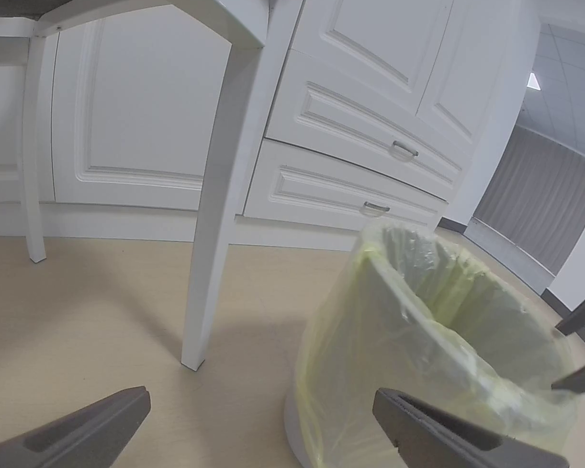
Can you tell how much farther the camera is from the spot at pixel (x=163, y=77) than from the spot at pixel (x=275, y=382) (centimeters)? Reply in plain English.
It's 5.8 centimeters deeper.
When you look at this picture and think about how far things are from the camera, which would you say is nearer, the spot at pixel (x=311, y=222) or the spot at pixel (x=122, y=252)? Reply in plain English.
The spot at pixel (x=122, y=252) sits closer.
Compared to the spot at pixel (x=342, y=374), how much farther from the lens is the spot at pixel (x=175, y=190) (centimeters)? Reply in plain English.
32.6 centimeters.
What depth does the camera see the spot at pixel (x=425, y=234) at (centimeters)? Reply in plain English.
It's about 27.1 centimeters away.
